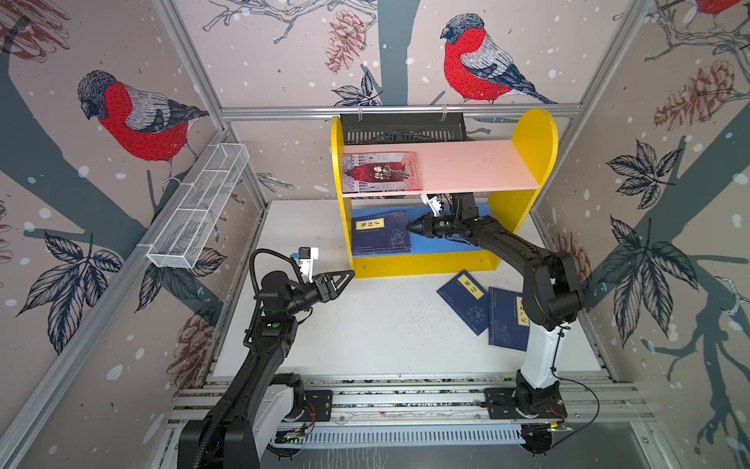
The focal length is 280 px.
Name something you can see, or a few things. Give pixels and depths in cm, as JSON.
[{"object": "red illustrated book", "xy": [388, 170], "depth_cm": 72.4}, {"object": "aluminium top crossbar", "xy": [543, 110], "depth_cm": 67.8}, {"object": "black perforated tray", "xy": [431, 127], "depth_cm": 95.7}, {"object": "yellow shelf with coloured boards", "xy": [506, 178], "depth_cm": 72.1}]
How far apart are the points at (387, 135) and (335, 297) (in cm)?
65.4
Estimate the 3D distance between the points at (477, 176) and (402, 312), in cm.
48.1
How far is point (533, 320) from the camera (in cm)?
55.1
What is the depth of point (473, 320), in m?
0.886
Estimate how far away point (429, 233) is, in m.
0.813
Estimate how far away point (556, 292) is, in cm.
54.4
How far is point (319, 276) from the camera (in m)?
0.719
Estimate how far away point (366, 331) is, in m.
0.875
